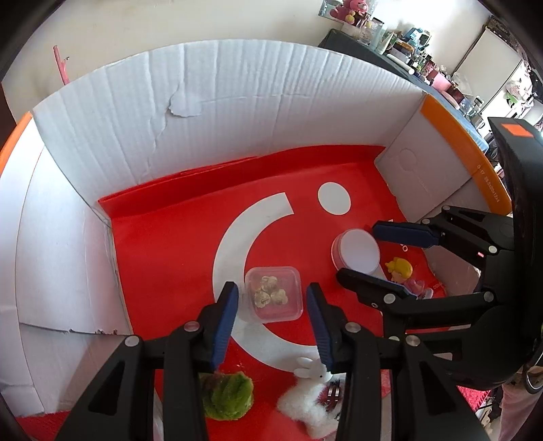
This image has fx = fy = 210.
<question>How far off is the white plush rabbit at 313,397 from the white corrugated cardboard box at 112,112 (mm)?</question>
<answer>186 mm</answer>
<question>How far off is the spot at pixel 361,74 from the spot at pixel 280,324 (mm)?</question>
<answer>176 mm</answer>
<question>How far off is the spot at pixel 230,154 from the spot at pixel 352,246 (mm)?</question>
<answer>109 mm</answer>
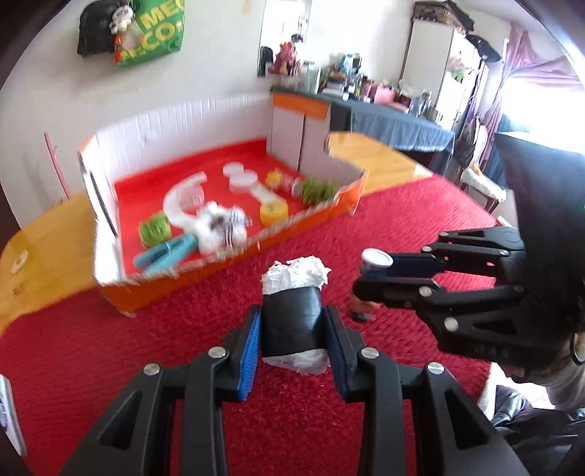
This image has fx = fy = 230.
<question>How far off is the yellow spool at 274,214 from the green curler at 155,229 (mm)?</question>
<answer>117 mm</answer>
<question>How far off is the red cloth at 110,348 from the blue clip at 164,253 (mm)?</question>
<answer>97 mm</answer>
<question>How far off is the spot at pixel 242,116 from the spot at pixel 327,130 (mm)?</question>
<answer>141 mm</answer>
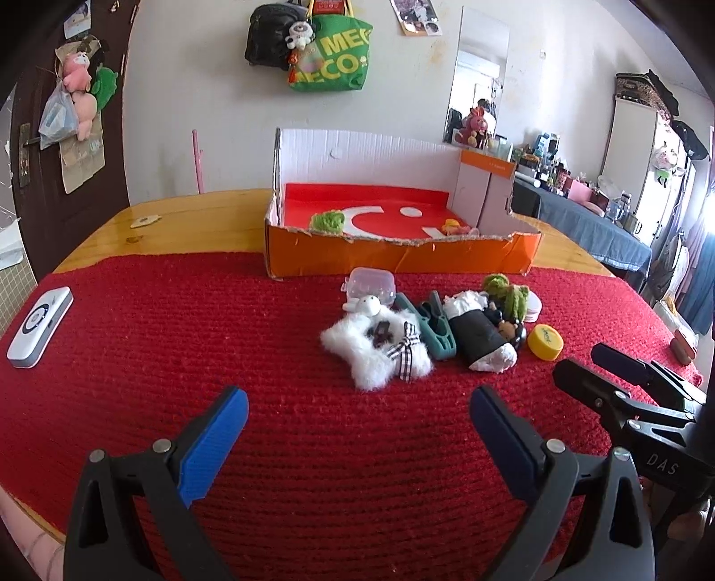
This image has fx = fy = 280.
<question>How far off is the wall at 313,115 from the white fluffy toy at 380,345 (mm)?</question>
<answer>1296 mm</answer>
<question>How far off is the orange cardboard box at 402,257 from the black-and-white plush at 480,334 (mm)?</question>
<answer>89 mm</answer>
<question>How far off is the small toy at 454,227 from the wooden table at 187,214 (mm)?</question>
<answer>375 mm</answer>
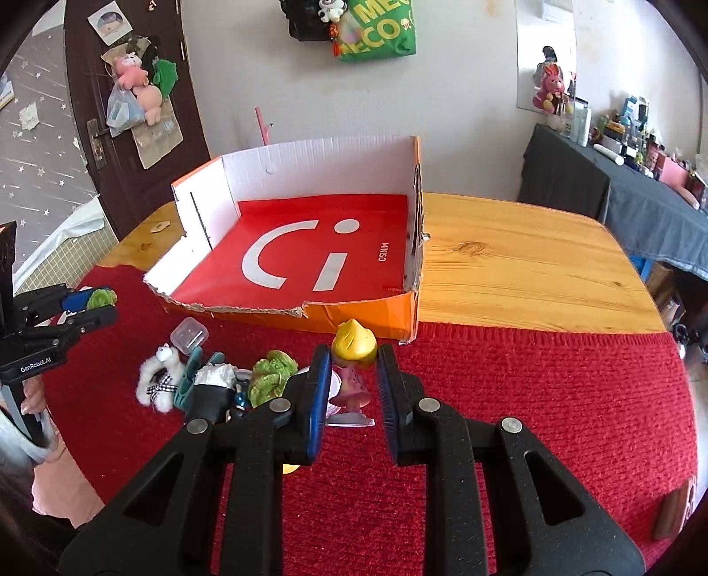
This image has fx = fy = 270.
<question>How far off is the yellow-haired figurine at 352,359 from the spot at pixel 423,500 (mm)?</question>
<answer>107 mm</answer>
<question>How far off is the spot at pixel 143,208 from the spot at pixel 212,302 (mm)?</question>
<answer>1347 mm</answer>
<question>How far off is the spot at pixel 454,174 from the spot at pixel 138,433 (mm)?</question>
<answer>1398 mm</answer>
